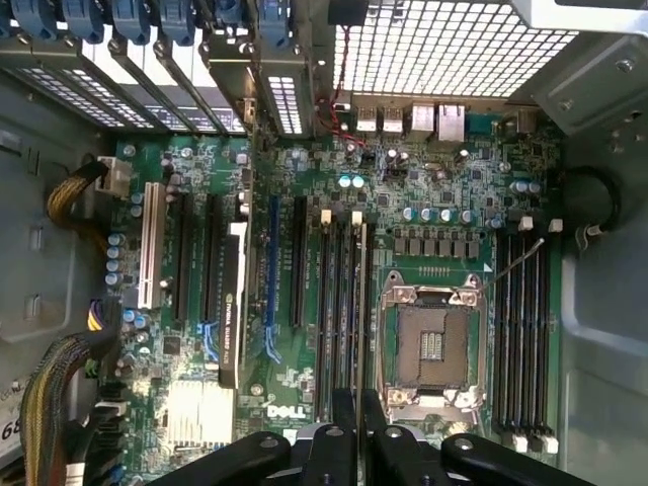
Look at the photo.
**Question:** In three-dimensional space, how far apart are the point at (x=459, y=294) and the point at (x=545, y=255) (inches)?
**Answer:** About 2.6 inches.

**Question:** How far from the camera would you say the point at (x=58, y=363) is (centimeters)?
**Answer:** About 19.9 centimeters.

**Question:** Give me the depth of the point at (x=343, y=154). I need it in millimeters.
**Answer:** About 285 millimeters.

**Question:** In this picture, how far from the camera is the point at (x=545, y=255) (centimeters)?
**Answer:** About 27.8 centimeters.

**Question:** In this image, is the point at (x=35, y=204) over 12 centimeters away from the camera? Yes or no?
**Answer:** Yes.

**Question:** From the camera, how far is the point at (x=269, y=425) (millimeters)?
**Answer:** About 276 millimeters.

